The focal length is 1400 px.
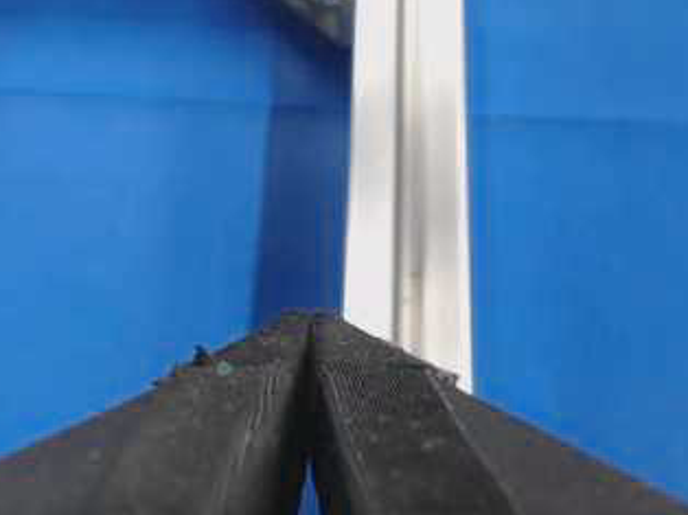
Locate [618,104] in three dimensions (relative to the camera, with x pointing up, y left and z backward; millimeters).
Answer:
(45, -81, -414)

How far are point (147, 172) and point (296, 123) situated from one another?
46 mm

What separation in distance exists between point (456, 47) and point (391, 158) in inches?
1.71

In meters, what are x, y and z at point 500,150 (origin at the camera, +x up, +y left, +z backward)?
(0.030, -0.044, -0.399)

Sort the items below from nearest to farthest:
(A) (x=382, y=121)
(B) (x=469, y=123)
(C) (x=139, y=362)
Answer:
(C) (x=139, y=362) → (A) (x=382, y=121) → (B) (x=469, y=123)

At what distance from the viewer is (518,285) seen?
0.370 m

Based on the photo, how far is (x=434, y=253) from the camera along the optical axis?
1.136 ft

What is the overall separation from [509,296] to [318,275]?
0.050m

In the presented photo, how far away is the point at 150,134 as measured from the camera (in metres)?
0.395

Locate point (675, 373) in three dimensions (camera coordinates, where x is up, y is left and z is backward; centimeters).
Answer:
(-2.9, -8.4, -35.6)

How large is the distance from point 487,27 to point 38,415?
18.7 centimetres

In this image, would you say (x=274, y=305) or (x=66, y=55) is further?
(x=66, y=55)

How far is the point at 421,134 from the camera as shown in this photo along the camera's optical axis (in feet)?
1.226

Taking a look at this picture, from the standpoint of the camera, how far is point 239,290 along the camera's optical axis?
1.190 ft

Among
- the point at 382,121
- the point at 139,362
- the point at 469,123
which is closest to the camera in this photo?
the point at 139,362

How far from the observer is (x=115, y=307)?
35.6cm

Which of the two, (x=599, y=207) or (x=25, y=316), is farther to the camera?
(x=599, y=207)

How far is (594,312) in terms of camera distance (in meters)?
0.366

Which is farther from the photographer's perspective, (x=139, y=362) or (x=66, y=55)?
(x=66, y=55)

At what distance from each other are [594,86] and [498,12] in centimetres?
4.1

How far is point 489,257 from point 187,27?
4.75 inches

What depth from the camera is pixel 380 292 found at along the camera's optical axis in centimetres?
33.9

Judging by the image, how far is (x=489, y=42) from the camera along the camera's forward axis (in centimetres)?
42.6
